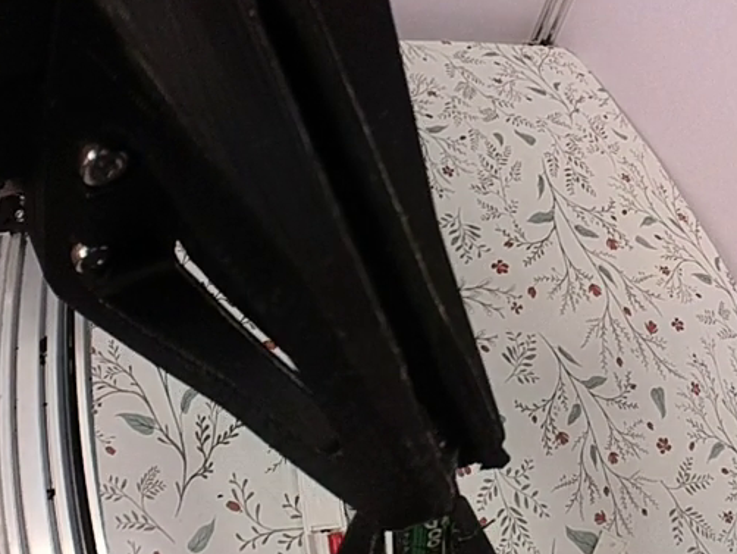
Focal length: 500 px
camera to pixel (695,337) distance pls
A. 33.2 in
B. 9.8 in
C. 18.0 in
C
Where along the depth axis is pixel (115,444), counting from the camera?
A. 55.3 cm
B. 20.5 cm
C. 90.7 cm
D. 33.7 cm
D
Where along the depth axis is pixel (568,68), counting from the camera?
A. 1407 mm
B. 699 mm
B
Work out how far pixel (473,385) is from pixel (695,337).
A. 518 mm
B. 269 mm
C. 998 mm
A
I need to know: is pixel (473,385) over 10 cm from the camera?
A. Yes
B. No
B
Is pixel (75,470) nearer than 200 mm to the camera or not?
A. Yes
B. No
B
